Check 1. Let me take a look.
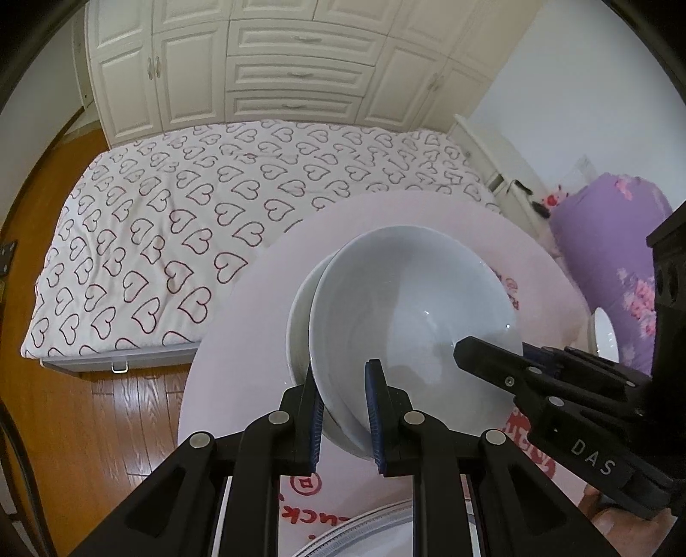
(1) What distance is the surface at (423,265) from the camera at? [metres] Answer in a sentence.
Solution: The distance from the camera to the surface at (423,265) is 0.163 m.
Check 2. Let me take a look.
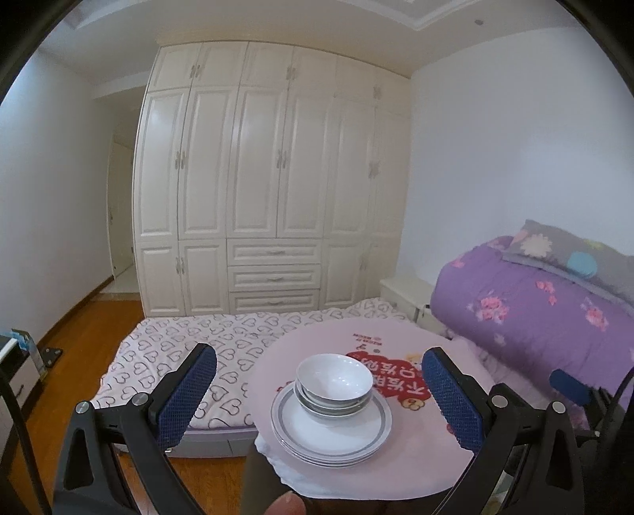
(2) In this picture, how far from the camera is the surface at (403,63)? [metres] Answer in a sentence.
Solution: Along the camera's viewing axis, the surface at (403,63) is 1.617 m out.
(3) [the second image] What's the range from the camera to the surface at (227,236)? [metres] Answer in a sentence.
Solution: From the lens, the surface at (227,236) is about 2.008 m away.
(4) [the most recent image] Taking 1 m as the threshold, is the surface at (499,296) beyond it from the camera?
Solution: nope
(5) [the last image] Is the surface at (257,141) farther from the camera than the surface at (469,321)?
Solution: yep
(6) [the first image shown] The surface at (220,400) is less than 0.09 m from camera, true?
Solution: nope
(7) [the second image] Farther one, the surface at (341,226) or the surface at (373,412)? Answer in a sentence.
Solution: Ranking the surface at (341,226) and the surface at (373,412) by depth, the farther comes out as the surface at (341,226).
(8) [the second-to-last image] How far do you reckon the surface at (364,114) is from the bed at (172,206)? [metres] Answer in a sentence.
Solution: Between the surface at (364,114) and the bed at (172,206), the distance is 1.253 m.
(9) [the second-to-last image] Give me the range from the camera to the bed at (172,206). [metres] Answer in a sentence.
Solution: The bed at (172,206) appears at a camera distance of 0.767 m.
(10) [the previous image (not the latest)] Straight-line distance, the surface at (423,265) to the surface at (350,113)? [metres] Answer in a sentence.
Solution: The direct distance between the surface at (423,265) and the surface at (350,113) works out to 1.629 m.
